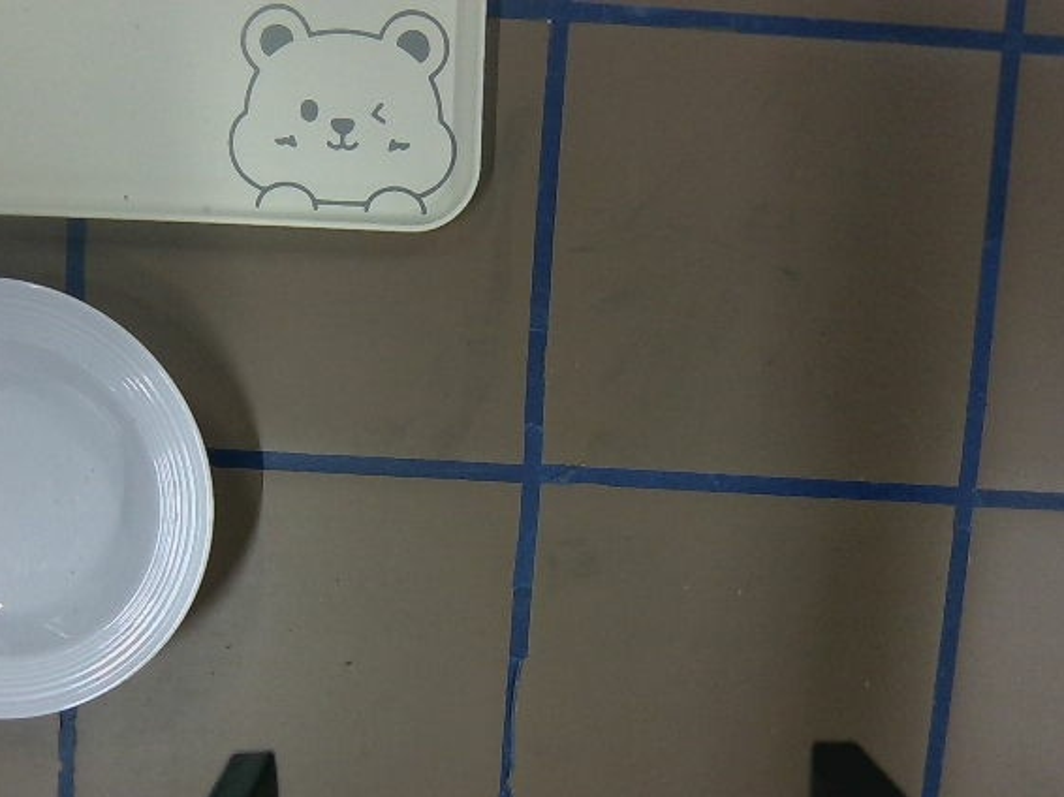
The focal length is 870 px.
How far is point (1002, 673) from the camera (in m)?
0.487
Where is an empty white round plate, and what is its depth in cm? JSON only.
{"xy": [190, 510], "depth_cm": 44.5}
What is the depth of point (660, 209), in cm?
45.7
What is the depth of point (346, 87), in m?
0.446
